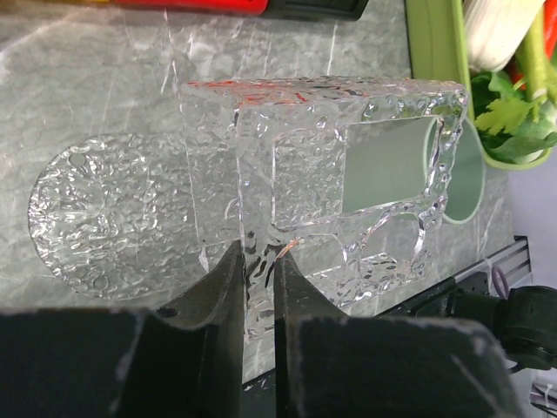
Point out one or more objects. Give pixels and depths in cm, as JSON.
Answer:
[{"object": "tray", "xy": [321, 165], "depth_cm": 12.3}]

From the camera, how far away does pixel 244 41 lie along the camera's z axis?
30.4cm

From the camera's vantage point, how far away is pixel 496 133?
15.19 inches

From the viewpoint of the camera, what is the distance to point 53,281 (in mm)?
218

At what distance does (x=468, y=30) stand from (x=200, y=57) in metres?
0.303

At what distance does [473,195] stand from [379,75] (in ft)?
0.680

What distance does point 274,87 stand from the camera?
0.132m

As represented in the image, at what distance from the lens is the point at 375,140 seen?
135mm

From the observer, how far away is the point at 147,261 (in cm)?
25.2

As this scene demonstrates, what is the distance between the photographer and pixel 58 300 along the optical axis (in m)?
0.219

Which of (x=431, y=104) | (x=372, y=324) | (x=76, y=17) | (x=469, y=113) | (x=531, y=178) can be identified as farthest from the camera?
(x=531, y=178)

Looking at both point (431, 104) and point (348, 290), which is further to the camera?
point (348, 290)

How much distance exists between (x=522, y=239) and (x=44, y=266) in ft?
2.475

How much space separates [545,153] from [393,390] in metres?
0.624

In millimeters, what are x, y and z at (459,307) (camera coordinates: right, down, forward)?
(247, 131, 458)

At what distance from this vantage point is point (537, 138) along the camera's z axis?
14.91 inches

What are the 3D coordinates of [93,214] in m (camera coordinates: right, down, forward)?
(-0.126, 0.002, 0.232)

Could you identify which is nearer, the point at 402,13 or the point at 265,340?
the point at 265,340
